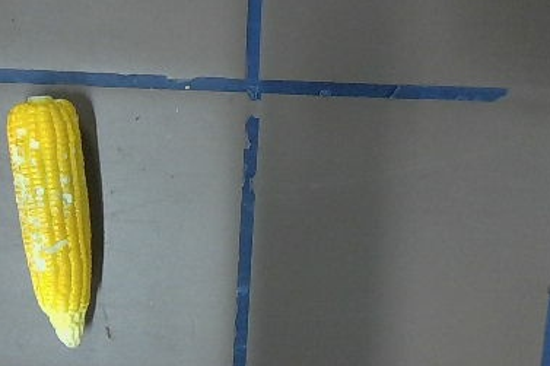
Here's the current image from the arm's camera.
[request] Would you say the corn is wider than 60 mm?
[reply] No.
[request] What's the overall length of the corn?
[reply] 182 mm.
